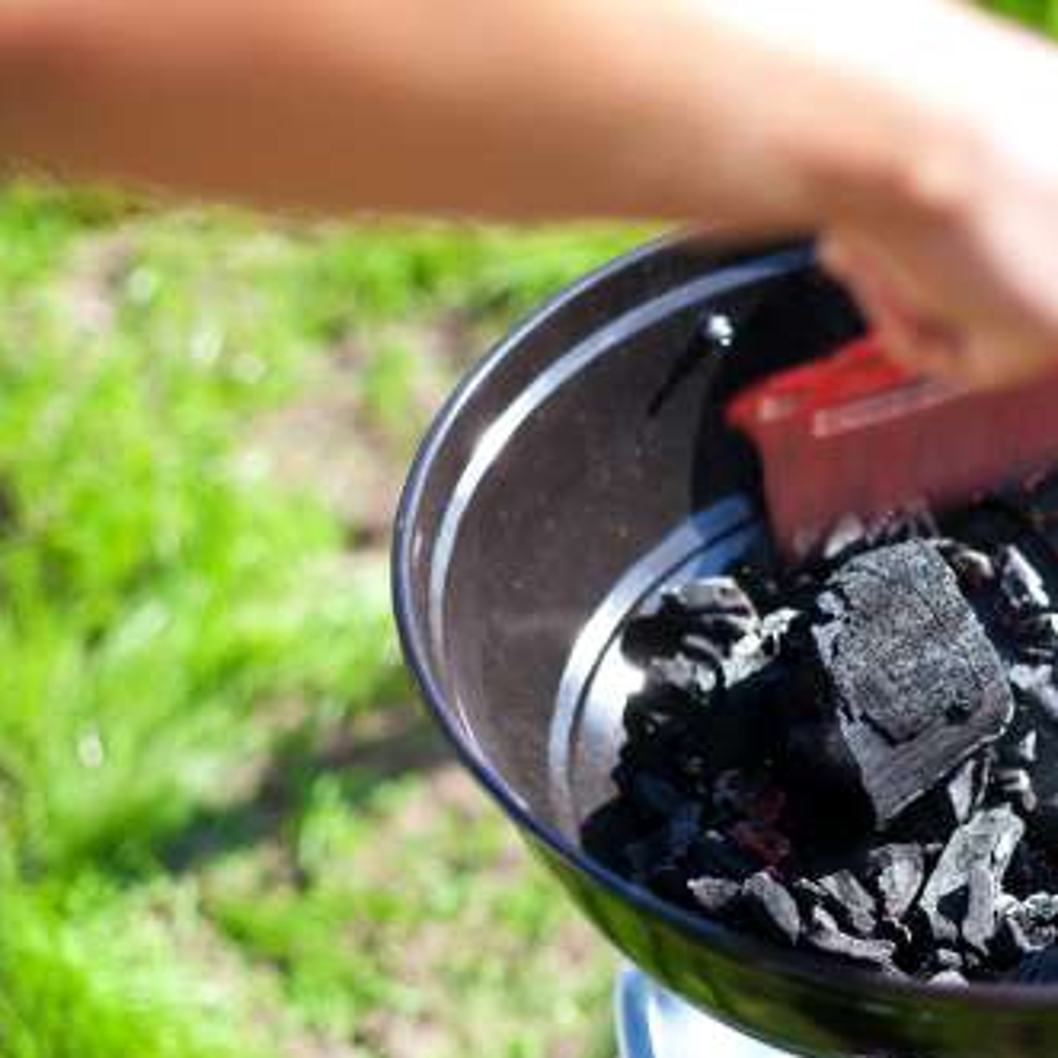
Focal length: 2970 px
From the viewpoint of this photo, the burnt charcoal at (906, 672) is 39 inches away.
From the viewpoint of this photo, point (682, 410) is 42 inches away.
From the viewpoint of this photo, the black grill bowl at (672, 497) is 42 inches away.
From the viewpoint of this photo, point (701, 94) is 27 inches away.
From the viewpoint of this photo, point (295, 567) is 58 inches away.
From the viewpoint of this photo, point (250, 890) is 54 inches away.
